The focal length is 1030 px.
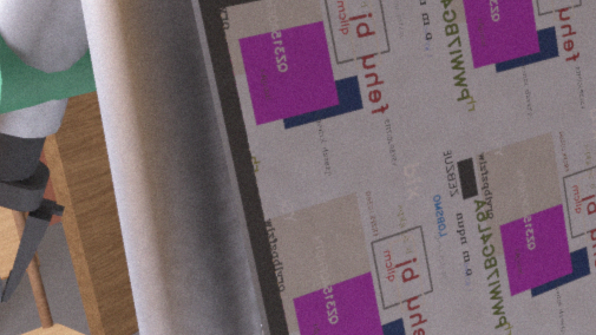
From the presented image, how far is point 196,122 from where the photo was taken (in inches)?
23.68

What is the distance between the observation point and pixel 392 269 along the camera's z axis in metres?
0.500

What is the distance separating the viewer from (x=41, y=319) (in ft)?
8.379

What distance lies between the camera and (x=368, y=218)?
49.2 cm
